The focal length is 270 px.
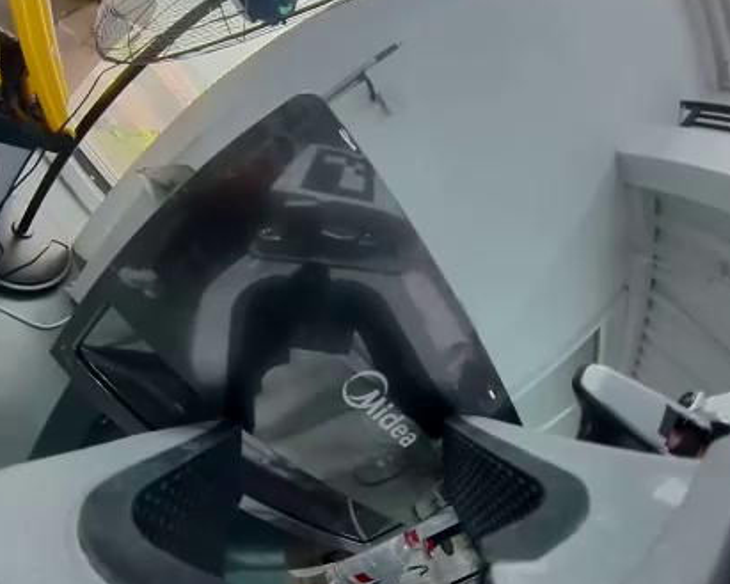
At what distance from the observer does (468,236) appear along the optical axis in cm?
112.2

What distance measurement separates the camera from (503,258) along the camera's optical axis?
48.20 inches

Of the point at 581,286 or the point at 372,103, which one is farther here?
the point at 581,286

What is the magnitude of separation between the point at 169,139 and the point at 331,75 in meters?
0.553

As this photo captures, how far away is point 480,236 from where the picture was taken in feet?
3.739

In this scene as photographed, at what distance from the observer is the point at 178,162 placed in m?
0.696

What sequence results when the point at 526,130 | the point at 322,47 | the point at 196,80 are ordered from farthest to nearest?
the point at 526,130 → the point at 196,80 → the point at 322,47

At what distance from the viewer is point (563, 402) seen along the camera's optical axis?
8.199 ft

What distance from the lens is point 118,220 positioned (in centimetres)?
57.1

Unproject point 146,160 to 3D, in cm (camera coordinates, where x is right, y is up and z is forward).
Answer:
(-70.3, 42.6, 66.3)

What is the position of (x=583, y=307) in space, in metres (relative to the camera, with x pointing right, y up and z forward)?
(1.550, -0.117, 1.618)

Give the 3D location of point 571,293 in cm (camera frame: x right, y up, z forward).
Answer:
(132.6, -1.5, 149.9)

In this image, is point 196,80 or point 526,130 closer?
point 196,80

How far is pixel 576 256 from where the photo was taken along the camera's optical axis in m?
1.370

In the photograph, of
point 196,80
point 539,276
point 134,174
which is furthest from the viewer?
point 539,276

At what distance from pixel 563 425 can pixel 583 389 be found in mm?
4005

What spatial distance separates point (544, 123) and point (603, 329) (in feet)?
7.128

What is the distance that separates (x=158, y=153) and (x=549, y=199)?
164.4 centimetres

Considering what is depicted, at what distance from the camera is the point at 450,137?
91.5cm

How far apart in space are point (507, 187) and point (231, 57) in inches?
49.15

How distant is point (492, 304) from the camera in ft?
4.390

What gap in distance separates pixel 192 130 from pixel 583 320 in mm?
2486

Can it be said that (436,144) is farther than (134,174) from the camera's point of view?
Yes
